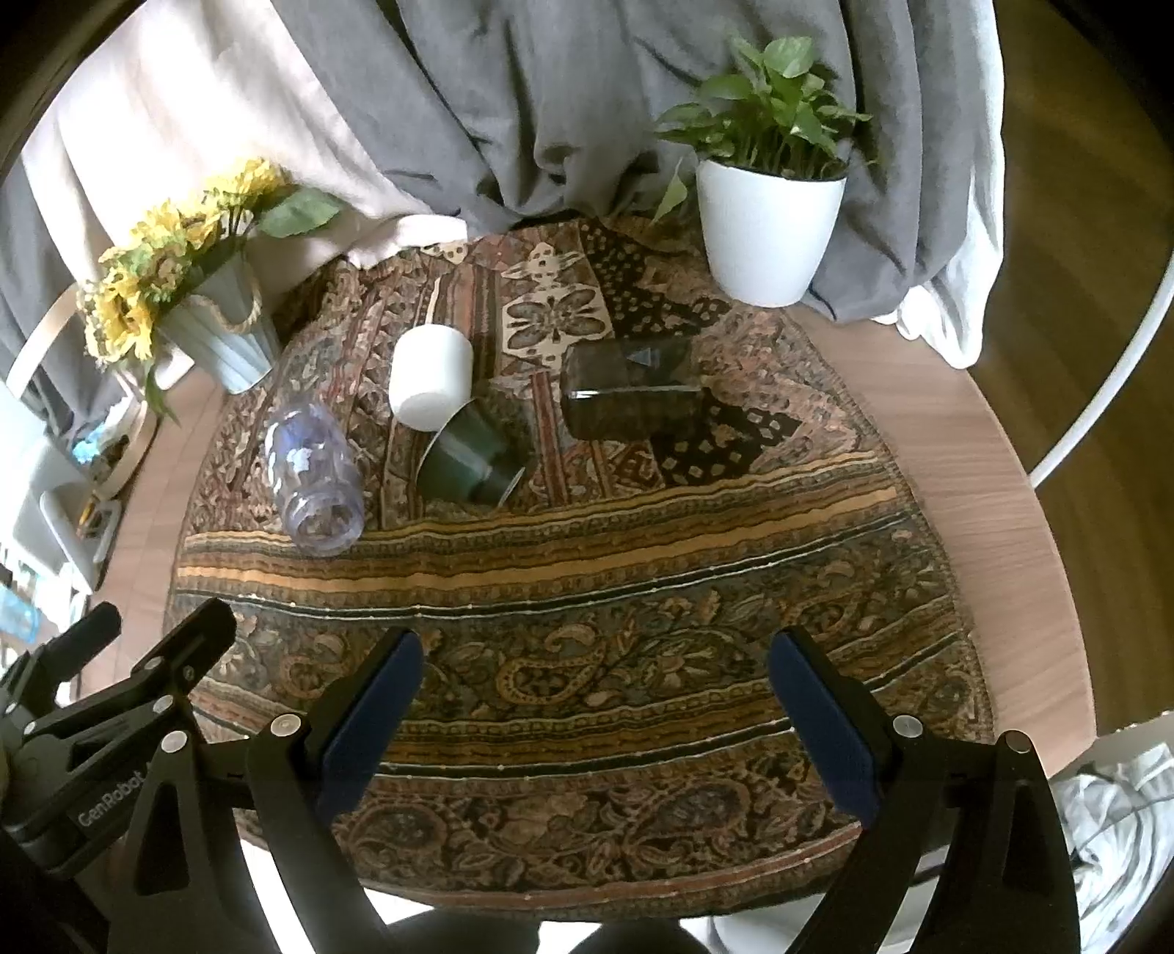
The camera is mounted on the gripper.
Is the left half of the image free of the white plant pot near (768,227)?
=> Yes
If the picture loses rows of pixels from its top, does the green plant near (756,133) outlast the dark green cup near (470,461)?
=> No
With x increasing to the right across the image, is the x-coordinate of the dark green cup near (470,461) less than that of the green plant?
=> Yes
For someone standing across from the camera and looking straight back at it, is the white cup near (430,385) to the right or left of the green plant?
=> Right
